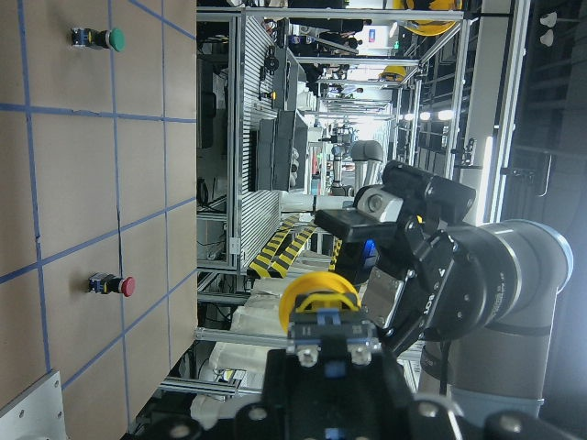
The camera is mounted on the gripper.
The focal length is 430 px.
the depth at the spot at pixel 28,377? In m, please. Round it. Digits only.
0.65

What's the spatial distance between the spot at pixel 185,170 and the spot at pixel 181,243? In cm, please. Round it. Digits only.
21

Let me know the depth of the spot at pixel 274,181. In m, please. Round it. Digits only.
2.18

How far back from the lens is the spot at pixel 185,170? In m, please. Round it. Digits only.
1.24

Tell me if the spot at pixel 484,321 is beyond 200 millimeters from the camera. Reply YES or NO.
YES.

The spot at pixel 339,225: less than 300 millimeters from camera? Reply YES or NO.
YES.

